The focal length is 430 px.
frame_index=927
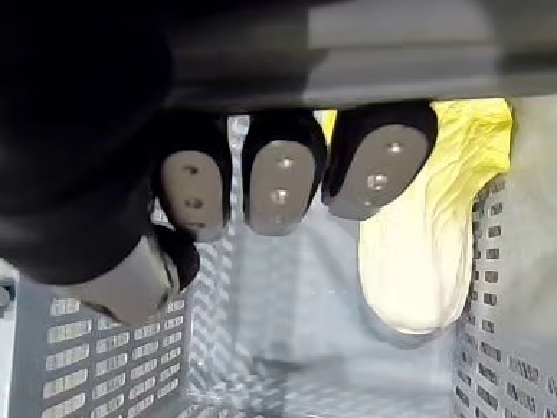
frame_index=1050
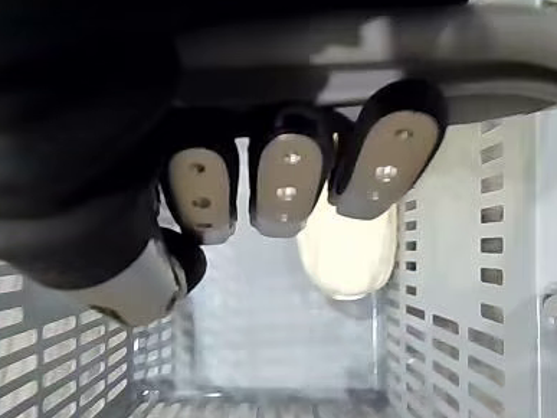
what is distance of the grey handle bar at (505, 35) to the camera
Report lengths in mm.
It's roughly 71 mm from the lens.

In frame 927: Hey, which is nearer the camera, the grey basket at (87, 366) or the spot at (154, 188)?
Pretty sure it's the spot at (154, 188).

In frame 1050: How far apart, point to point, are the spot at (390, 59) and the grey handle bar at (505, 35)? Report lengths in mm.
Roughly 16 mm.

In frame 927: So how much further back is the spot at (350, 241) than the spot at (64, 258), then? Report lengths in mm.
Looks like 300 mm.

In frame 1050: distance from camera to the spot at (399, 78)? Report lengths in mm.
75 mm.

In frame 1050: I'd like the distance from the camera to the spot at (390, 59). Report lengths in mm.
Somewhere near 71 mm.

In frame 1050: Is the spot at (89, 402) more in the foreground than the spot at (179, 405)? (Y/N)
Y

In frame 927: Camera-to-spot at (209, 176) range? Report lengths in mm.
It's about 84 mm away.

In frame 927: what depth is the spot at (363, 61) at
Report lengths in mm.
Approximately 68 mm.

